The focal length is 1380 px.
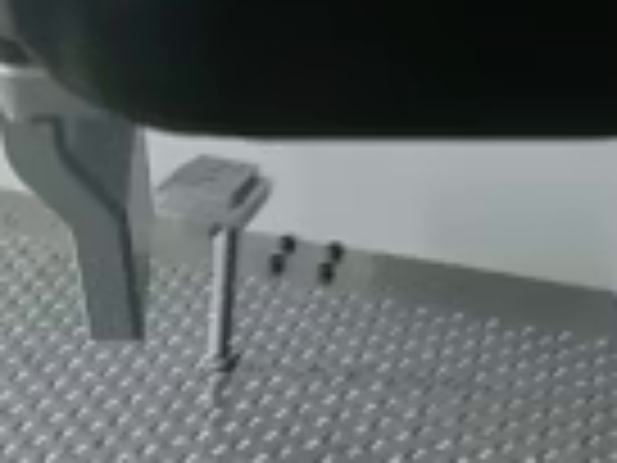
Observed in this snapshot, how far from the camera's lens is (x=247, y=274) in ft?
2.613

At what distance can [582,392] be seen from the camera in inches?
27.92

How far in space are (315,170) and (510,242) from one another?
0.654 ft

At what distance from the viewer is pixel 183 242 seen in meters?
0.826

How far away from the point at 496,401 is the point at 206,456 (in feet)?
0.513

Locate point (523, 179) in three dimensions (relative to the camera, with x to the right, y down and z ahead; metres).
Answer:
(0.201, -0.049, 1.290)

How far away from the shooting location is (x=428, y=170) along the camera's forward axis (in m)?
1.306

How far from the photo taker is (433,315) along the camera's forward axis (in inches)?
30.33

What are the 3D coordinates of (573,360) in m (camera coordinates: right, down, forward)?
(0.142, 0.069, 0.737)

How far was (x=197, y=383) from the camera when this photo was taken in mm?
684

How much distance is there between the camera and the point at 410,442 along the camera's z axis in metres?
0.652

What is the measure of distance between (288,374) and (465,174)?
634 millimetres

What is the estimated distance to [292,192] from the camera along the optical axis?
134.8cm

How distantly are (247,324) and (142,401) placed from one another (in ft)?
0.314

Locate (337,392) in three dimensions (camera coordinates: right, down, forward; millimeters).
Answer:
(15, 81, 689)

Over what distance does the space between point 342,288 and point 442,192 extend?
21.14 inches

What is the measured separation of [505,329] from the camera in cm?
76.3

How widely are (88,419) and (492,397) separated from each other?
203 mm
